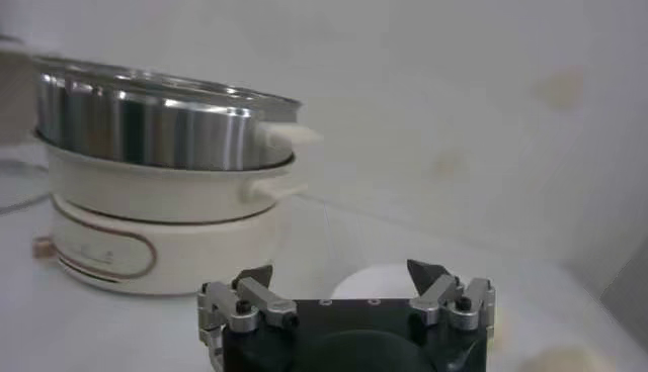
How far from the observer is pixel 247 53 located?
2.255ft

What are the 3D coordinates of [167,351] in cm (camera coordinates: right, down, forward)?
(-13.9, 14.0, 29.0)

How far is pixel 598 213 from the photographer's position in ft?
2.037

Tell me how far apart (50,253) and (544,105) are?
767 millimetres

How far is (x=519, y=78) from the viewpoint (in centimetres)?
59.7

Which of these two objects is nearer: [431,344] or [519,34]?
[431,344]

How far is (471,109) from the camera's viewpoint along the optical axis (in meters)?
0.626

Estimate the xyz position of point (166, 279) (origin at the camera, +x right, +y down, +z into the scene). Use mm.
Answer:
(-161, 90, 335)

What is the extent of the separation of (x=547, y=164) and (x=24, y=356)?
0.759 meters

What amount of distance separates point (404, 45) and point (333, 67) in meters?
0.138

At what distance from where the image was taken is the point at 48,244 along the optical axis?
370mm

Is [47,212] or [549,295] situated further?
[549,295]

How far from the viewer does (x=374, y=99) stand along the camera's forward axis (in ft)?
2.154

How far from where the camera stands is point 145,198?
11.99 inches

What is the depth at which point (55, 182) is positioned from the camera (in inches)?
12.49

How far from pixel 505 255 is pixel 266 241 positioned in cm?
51.7

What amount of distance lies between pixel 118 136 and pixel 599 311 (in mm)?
729

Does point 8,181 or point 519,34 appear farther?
point 519,34

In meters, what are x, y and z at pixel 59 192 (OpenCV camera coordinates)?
(-0.258, 0.003, 0.319)

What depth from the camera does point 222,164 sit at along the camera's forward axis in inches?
12.53

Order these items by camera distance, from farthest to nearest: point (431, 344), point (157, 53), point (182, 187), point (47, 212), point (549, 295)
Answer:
point (157, 53)
point (549, 295)
point (47, 212)
point (182, 187)
point (431, 344)

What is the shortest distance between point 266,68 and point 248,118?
0.407 m

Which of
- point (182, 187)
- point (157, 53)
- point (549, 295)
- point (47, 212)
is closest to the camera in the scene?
point (182, 187)
